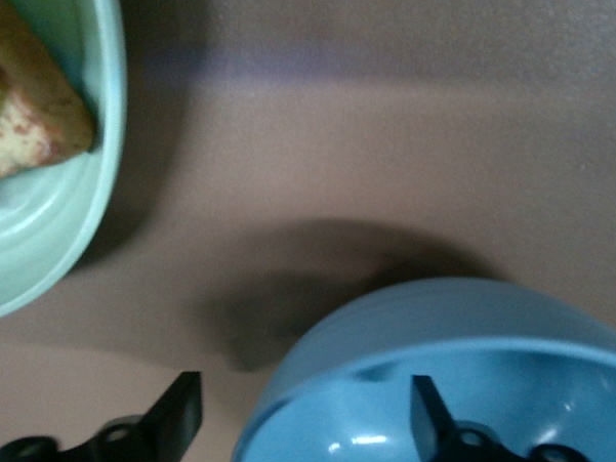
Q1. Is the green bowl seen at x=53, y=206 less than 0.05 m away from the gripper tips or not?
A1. no

